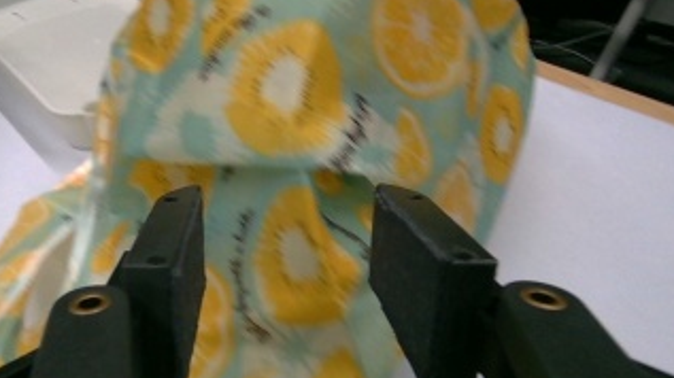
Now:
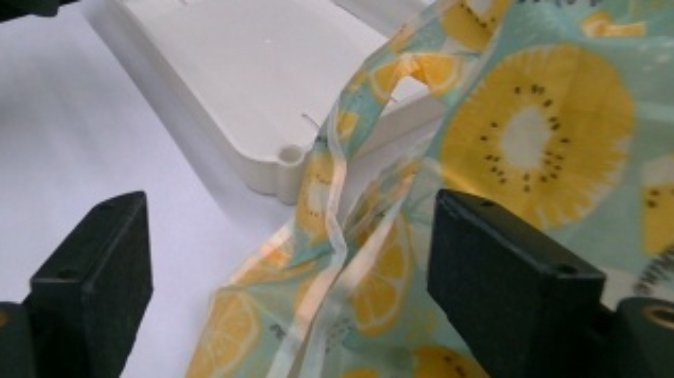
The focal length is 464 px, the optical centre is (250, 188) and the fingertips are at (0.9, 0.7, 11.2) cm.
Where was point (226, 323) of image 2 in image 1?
[24, 217]
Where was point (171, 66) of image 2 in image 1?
[2, 62]
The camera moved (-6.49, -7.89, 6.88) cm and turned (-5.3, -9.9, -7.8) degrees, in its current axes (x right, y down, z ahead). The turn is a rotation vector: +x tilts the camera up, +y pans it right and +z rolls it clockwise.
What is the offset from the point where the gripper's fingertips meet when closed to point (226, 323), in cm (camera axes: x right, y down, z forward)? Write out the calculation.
Match in image 1: (24, 217)
Lens distortion: small
With the camera's turn undone = (24, 217) rotated by (5.3, 9.9, 7.8) degrees = (117, 150)
Shift in y = 150 - 323 = -173 px
Pixels from centre = 150 - 188 = -38 px
Depth = (focal length * move down - pixels from centre * move ahead) / shift = (464 * (-7.89) - (-38) * 6.88) / (-173) = (-3660.96 - (-261.44)) / (-173) = -3399.52 / (-173) = 19.7 cm
Right of the camera = (x - centre x) * depth / focal length = (226 - 250) * 19.7 / 464 = -1.0 cm
Down from the camera = (y - centre y) * depth / focal length = (323 - 188) * 19.7 / 464 = 5.7 cm
Offset = (right, down, depth) - fingertips = (-1.0, 5.7, 19.7) - (0.9, 0.7, 11.2) = (-1.9, 5.0, 8.5) cm
Would closing now pinch that exact spot? no
